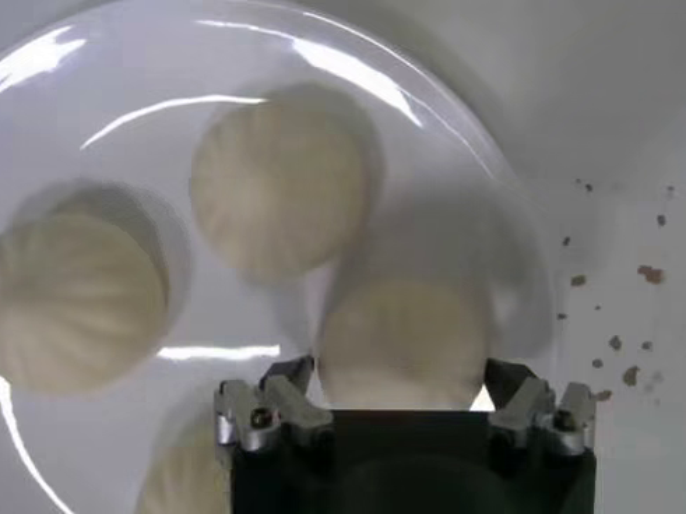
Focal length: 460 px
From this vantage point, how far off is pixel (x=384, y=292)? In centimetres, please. 23 centimetres
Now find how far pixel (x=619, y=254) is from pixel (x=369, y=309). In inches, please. 5 inches
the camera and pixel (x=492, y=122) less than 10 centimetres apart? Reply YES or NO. NO
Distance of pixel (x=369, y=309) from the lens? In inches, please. 9 inches
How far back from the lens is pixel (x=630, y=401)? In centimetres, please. 24 centimetres
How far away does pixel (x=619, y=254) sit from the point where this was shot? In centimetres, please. 24 centimetres
